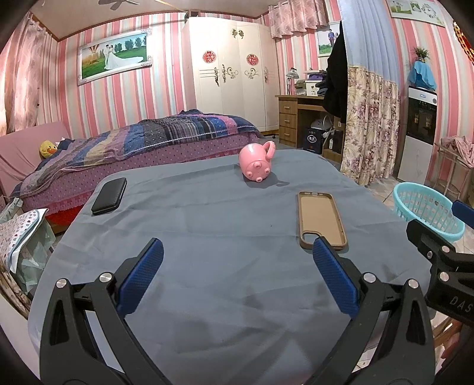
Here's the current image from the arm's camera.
Query: Should a planner that only sees the right half of the picture be able to grasp the black case near <109, 195>?
Result: no
Query: From the camera's own point of view, is the brown phone case near <321, 219> toward its left or right?
Result: right
